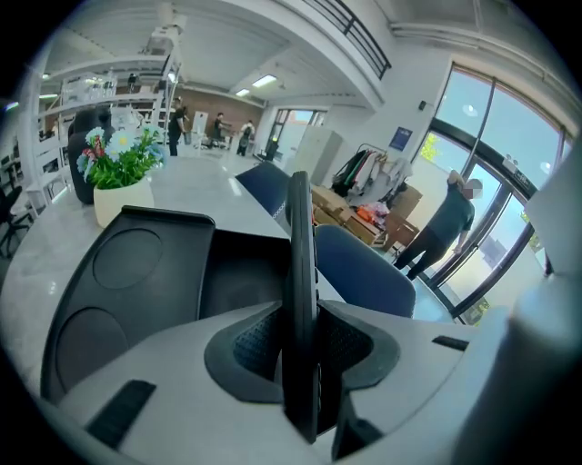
1. Please determine whether the black remote control at [297, 263] is closer to the camera than pixel [352, 139]. Write 1 for yes and 0 for no.
1
2. Please determine whether pixel [368, 251] is closer to the camera than pixel [321, 169]. Write 1 for yes and 0 for no.
1
3. Please determine whether pixel [198, 123] is closer to the camera than pixel [367, 179]. Write 1 for yes and 0 for no.
0
4. Please determine whether pixel [177, 268] is closer to the camera than pixel [396, 187]. Write 1 for yes and 0 for no.
1
5. Checking: how far is the black remote control at [297, 263] from pixel [368, 251]?
0.9ft
6. What is the true 3D distance from pixel [321, 169] to pixel [177, 268]?
13.0ft
